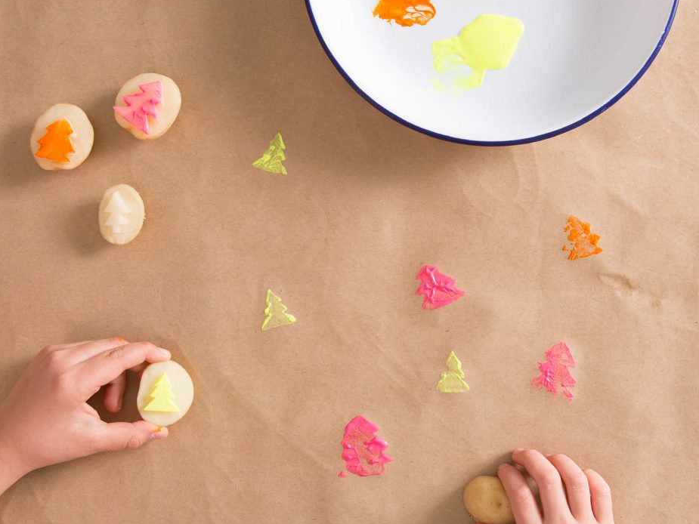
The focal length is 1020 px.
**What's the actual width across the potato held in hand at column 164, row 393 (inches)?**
I'd estimate 1.3 in.

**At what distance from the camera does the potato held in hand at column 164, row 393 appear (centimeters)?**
Roughly 62.8 cm.

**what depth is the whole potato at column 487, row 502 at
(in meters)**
Depth: 0.632 m.

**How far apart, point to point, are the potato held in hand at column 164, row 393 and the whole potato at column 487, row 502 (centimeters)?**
Just about 21.1 cm.

